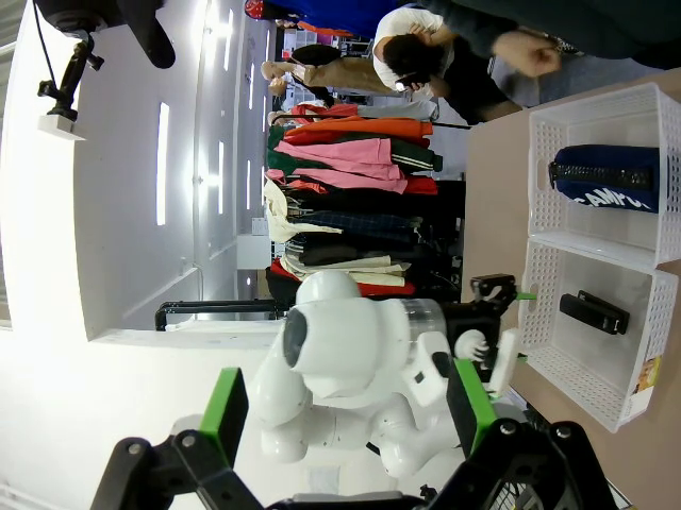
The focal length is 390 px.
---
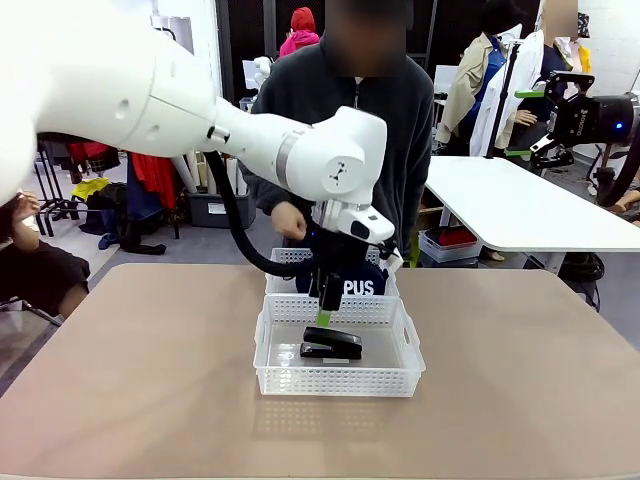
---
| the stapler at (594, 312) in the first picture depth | 0.47 meters |
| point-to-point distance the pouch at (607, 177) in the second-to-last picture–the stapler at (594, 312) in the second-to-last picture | 0.20 meters |
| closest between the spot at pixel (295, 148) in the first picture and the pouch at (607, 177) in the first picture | the pouch at (607, 177) in the first picture |
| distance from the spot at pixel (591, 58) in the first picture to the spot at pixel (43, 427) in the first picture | 3.82 meters |
